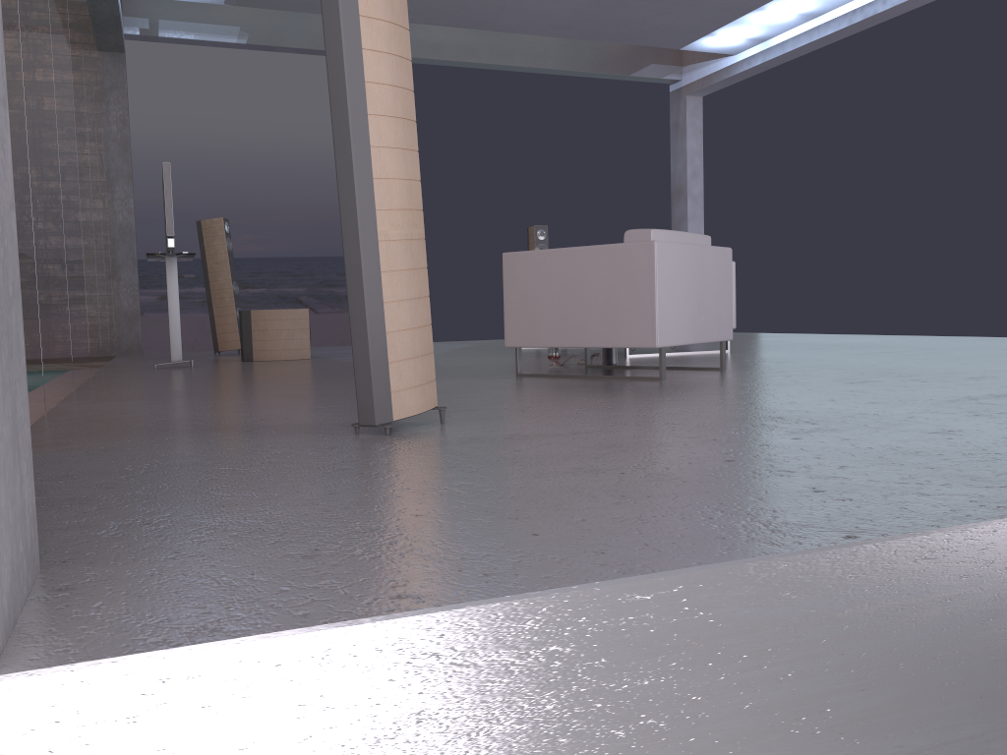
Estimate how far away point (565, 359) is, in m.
5.971
